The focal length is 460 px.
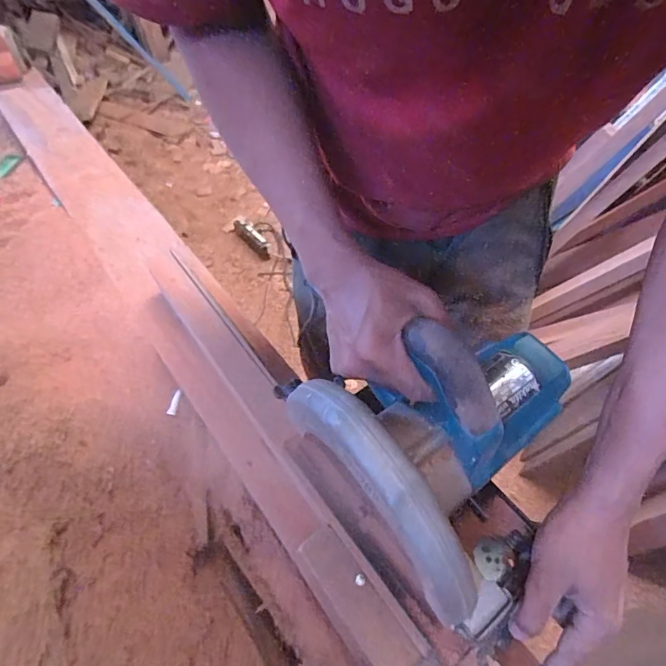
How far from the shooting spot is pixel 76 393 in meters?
0.633

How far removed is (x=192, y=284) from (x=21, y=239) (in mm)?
418

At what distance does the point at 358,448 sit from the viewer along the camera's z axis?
285mm

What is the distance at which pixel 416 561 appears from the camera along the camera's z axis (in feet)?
0.924

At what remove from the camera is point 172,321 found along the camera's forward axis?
0.686 m

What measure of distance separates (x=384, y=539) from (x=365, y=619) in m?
0.062

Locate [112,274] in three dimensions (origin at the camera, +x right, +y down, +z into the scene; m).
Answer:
(-0.342, -0.090, 0.775)

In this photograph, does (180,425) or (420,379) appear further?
(180,425)

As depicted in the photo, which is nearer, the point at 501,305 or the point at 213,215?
the point at 501,305

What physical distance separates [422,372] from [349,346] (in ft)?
0.182

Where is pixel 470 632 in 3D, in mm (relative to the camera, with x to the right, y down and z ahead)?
(96, 209, 305)

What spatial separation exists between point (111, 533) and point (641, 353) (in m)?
0.524

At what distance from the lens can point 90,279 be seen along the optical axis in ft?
2.537

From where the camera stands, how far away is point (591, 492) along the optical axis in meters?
0.295

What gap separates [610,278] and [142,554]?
1173 mm

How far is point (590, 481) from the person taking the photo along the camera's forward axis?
0.300 m

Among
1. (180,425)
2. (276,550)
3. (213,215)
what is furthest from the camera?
(213,215)

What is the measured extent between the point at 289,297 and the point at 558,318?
940 mm

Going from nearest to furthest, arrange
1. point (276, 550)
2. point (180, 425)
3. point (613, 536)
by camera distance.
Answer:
point (613, 536)
point (276, 550)
point (180, 425)

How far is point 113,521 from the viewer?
0.512 metres

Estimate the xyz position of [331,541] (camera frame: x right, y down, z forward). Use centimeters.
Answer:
(0.1, 18.2, 39.8)

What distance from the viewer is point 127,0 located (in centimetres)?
32.3
